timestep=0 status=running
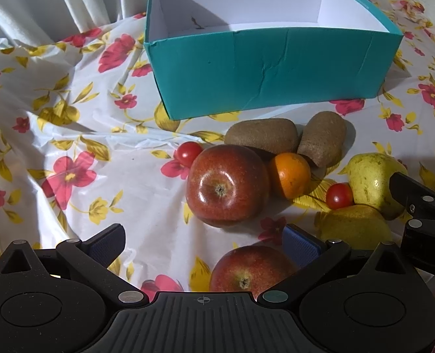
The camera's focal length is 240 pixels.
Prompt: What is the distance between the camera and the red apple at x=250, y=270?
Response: 6.2 inches

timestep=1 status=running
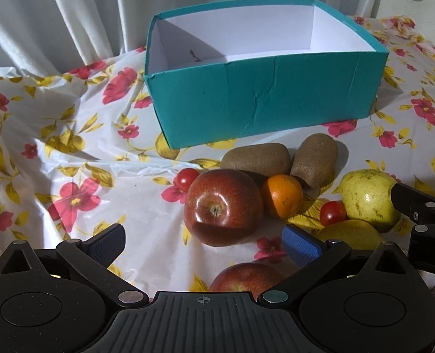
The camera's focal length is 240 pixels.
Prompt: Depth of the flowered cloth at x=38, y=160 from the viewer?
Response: 11.1 inches

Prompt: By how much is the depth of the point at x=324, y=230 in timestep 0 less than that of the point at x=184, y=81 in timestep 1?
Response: 1.5 inches

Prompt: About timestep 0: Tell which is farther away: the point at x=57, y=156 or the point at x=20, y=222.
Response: The point at x=57, y=156

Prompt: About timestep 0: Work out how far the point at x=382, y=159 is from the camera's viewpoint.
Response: 7.2 inches

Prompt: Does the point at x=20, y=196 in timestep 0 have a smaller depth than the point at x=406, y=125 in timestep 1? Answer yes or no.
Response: Yes

